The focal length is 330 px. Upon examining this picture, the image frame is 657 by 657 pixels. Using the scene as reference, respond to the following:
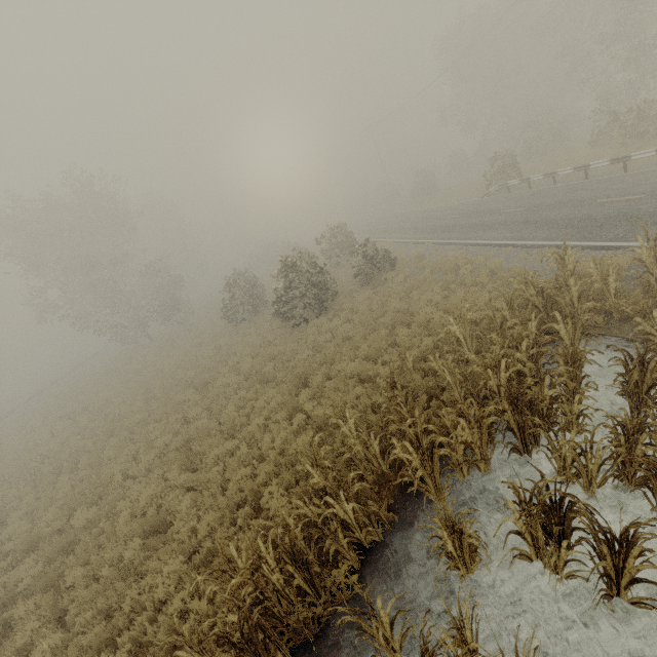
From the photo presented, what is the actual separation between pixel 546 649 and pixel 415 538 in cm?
209

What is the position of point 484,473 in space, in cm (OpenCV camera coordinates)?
(267, 250, 565)

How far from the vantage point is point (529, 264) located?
41.0 ft

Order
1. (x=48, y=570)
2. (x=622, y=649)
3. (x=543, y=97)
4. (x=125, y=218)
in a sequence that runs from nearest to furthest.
(x=622, y=649) → (x=48, y=570) → (x=125, y=218) → (x=543, y=97)

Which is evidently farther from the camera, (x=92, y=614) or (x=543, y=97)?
(x=543, y=97)

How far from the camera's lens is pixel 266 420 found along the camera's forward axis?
1149 cm

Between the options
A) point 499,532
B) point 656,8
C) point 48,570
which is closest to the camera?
point 499,532

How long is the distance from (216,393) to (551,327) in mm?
12870

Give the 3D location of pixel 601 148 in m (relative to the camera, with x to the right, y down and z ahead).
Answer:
(18.64, -12.32, 22.47)

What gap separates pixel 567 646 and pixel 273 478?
19.4 ft

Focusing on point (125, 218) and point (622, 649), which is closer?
point (622, 649)

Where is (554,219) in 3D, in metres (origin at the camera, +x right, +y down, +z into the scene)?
(10.09, -4.87, 14.64)

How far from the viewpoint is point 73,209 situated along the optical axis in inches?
1151

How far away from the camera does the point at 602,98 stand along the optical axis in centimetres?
2428

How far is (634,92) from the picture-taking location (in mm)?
22109

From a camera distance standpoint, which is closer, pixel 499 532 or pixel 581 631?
pixel 581 631

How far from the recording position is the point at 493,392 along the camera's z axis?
6.62 m

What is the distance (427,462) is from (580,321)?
14.8 feet

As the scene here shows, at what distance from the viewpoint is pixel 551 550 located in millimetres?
4219

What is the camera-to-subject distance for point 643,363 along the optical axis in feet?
17.8
